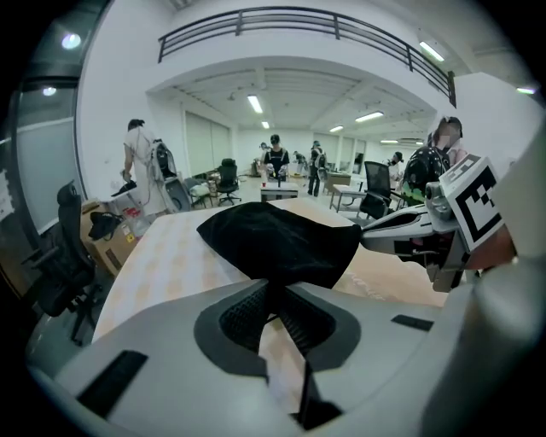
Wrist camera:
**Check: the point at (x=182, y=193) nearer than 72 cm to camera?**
nope

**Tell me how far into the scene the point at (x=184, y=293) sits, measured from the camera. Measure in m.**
The camera is 0.188 m from the point at (x=184, y=293).

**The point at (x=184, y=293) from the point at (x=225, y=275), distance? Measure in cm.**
Around 8.5 cm, point to point.

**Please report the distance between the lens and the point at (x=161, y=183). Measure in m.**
1.062 m or so.

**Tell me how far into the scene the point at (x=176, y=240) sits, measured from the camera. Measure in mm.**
I'd say 318 mm.

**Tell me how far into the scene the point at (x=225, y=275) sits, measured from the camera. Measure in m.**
I'd say 0.236 m.

